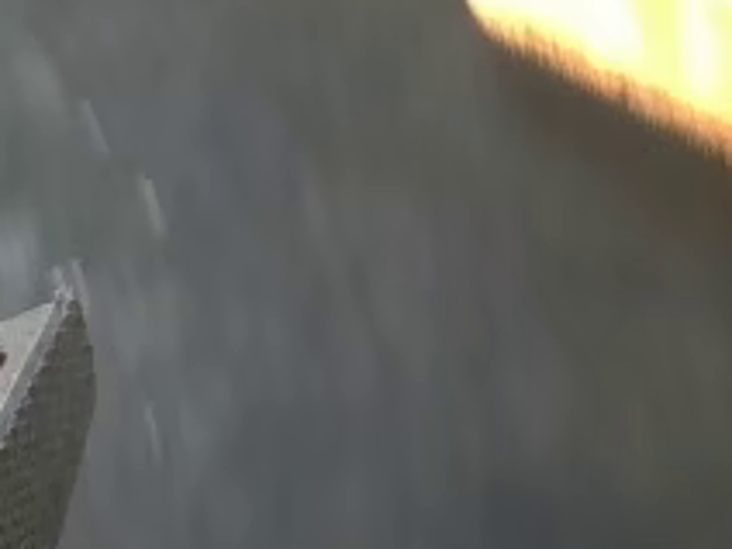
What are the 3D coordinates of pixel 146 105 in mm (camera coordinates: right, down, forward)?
(-68, -52, 364)

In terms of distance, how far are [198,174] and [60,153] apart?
0.157ft

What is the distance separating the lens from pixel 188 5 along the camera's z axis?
1.235 feet

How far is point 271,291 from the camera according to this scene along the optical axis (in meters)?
0.33

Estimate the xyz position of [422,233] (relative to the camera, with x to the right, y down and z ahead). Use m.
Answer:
(0.017, -0.011, 0.325)

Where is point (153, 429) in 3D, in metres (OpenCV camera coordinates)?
(-0.060, 0.044, 0.318)

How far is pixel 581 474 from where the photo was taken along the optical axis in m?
0.29

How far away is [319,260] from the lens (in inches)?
12.95

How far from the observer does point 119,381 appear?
0.33m

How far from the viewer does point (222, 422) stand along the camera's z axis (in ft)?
1.03

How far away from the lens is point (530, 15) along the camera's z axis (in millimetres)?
337

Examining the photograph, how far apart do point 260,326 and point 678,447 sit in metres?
0.12

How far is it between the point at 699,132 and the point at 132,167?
170 millimetres

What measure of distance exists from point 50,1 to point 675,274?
226 millimetres

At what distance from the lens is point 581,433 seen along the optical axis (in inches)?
11.48

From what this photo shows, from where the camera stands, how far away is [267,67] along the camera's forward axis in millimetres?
360
